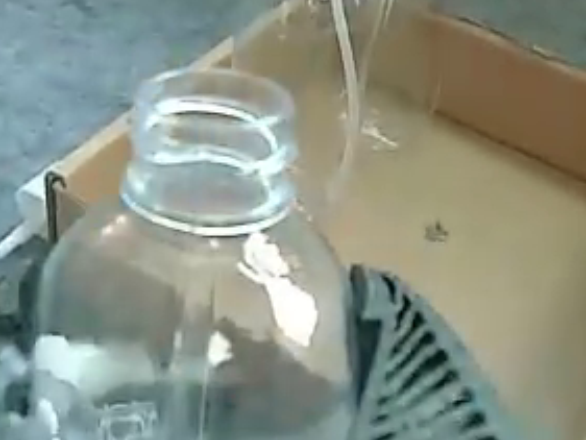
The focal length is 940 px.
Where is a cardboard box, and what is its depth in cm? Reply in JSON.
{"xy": [551, 209], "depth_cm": 31.8}
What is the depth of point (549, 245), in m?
0.31
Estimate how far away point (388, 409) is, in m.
0.10
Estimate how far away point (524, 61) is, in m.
0.32
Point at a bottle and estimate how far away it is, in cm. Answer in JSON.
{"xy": [190, 418], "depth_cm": 10.8}
